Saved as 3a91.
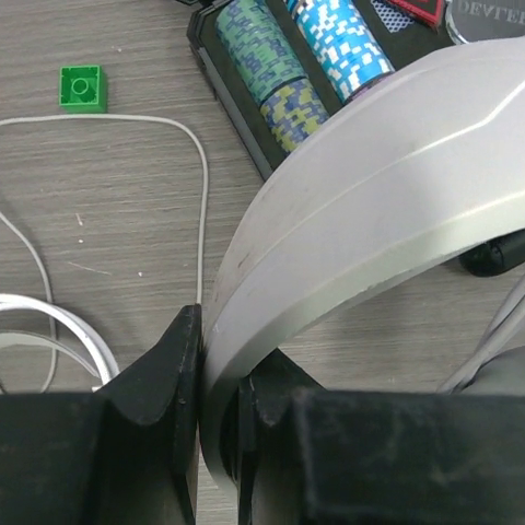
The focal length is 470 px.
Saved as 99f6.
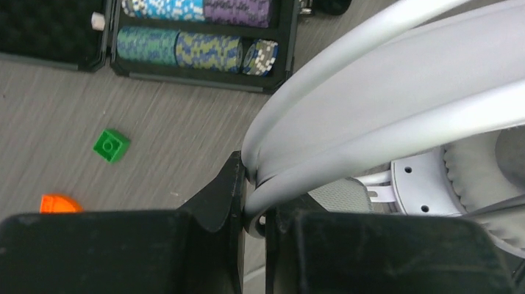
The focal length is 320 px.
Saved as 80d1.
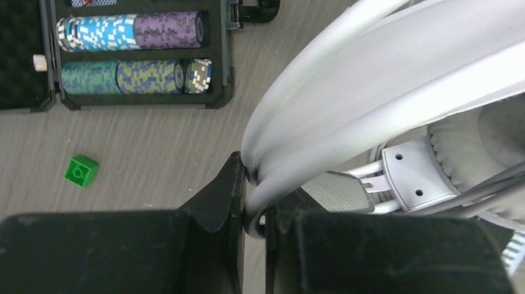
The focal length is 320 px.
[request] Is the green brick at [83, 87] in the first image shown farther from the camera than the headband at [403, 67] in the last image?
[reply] Yes
